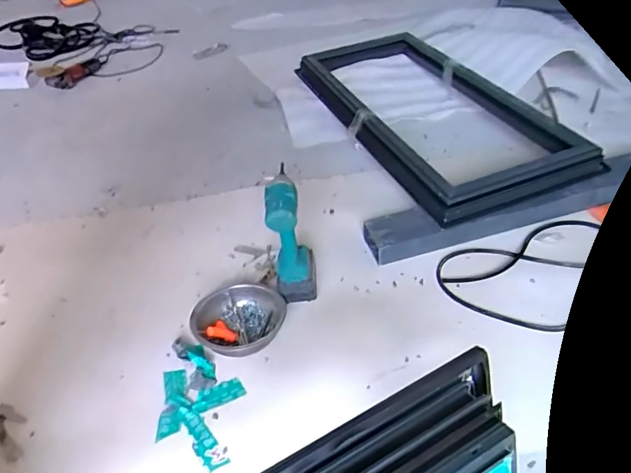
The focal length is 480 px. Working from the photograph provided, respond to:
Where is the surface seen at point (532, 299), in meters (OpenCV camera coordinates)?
(0.436, 0.127, 0.973)

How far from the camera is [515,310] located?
0.959m

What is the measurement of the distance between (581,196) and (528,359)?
437mm

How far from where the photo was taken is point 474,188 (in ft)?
3.563

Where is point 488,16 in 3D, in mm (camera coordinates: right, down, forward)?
(750, -954, 2096)

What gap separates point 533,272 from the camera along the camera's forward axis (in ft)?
3.384

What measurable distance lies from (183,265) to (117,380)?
0.323 m

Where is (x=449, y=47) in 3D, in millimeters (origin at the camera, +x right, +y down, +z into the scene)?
(479, -677, 1733)

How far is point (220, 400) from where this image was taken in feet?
2.835

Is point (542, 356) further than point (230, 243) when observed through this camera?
No

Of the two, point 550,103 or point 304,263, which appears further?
point 550,103

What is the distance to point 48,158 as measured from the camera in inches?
65.83

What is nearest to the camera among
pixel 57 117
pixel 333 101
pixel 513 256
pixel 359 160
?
pixel 513 256

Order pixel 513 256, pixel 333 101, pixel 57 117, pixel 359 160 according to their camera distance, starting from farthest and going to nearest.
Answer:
pixel 57 117 → pixel 333 101 → pixel 359 160 → pixel 513 256

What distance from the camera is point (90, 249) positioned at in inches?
48.37

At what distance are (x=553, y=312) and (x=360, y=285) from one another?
381 millimetres

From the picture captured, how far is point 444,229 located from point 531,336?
0.934 ft

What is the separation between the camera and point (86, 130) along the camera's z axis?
5.920 ft

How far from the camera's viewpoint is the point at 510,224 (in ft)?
3.676

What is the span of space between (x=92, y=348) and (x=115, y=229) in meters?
0.378

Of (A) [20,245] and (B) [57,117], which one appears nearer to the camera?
(A) [20,245]

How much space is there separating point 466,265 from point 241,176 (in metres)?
0.695

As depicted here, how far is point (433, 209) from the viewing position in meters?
1.113
